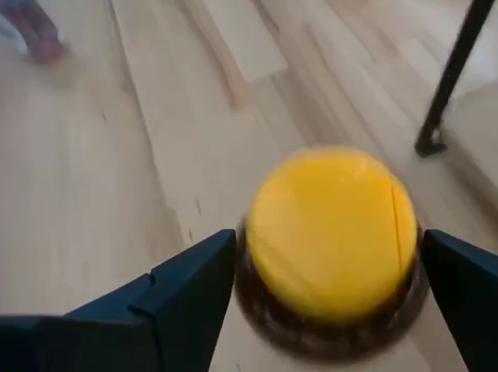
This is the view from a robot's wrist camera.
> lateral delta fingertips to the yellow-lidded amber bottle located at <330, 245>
3 millimeters left
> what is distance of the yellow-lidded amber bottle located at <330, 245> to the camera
about 90 millimeters
